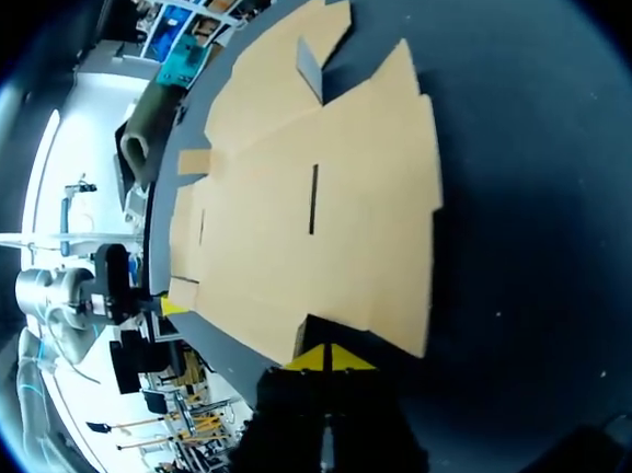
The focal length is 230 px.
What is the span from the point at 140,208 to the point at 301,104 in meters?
1.605

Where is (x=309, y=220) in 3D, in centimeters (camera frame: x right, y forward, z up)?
(-0.4, 13.9, 1.0)

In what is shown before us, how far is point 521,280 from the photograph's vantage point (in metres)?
0.061

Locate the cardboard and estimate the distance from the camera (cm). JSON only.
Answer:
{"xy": [310, 219], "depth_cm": 13.8}

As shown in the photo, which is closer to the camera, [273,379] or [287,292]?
[273,379]

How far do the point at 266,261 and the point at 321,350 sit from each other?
8.7 centimetres

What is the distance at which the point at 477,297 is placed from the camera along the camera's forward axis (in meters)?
0.074

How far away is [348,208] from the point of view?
120mm

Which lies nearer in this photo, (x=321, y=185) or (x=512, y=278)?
(x=512, y=278)

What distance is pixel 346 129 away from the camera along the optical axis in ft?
0.413

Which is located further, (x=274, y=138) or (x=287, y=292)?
(x=274, y=138)

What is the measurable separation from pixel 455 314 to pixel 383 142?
0.085 metres

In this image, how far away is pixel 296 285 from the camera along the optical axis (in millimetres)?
141

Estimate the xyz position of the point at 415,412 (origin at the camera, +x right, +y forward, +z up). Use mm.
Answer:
(49, 81, -86)

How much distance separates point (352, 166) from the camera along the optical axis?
0.121 m

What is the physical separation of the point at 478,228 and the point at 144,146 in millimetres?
2115

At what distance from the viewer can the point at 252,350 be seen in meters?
0.174

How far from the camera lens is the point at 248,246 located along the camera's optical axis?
18.3 centimetres
